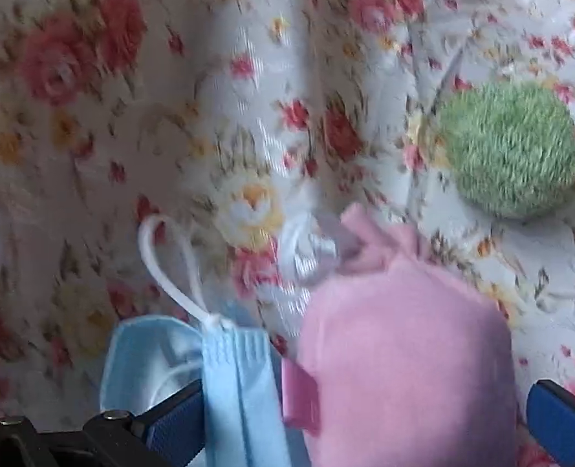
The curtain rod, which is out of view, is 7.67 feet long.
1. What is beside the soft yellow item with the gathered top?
The soft item with the gathered top is pink, not yellow, and a light blue face mask is beside it.
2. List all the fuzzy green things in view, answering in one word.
Ball
3. nearer the camera? the surface at (286, 108) or the flowered tablecloth located at (116, 46)
the flowered tablecloth located at (116, 46)
4. Let me know the depth of the fuzzy green ball located at (510, 149).
about 6.4 in
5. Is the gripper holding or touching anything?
Its fingers are apart with no clear grip on anything, though the left one overlaps the face mask in view and may be touching it.
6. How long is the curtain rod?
7.67 feet
